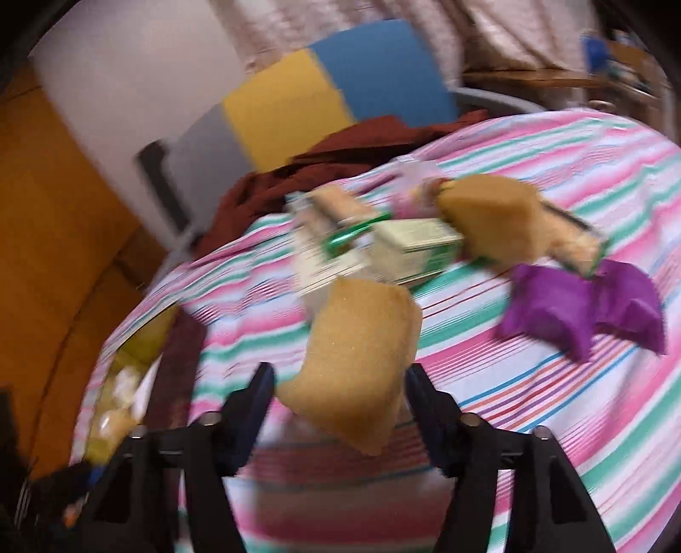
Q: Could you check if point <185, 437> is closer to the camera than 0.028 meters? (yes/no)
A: No.
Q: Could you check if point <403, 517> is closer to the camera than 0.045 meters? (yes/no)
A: No.
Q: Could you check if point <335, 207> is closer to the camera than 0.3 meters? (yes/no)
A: Yes.
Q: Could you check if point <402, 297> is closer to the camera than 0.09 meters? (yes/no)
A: No.
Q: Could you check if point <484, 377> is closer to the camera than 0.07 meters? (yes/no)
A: No.
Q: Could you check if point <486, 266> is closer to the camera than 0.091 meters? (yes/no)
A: No.
